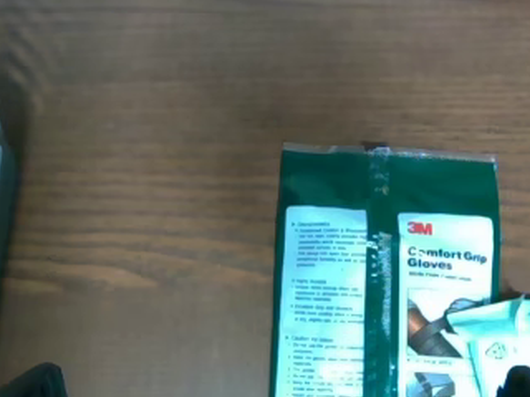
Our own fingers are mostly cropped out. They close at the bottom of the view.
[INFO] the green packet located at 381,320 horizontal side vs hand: right
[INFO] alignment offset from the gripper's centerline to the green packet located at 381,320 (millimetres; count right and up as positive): 62, -128
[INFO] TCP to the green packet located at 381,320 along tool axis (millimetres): 184
